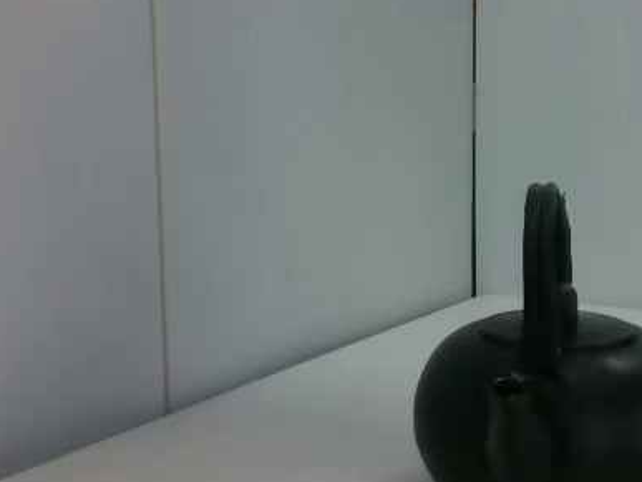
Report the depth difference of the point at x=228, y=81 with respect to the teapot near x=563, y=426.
Approximately 9.7 in.
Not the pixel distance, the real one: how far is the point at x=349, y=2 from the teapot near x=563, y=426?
Approximately 17.2 in.
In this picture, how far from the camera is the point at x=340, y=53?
Approximately 30.0 in.
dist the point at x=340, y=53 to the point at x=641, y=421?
Approximately 16.5 in.
